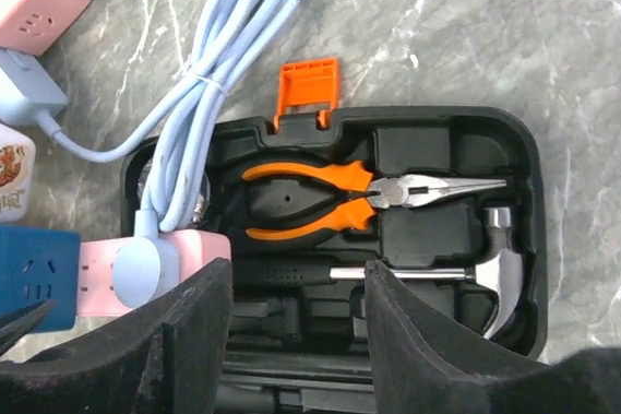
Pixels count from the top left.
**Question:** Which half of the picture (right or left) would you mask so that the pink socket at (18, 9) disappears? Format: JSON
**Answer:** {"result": "left"}

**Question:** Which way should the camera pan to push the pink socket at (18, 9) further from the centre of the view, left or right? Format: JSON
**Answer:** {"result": "right"}

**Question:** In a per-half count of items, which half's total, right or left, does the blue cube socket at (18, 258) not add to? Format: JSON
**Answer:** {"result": "right"}

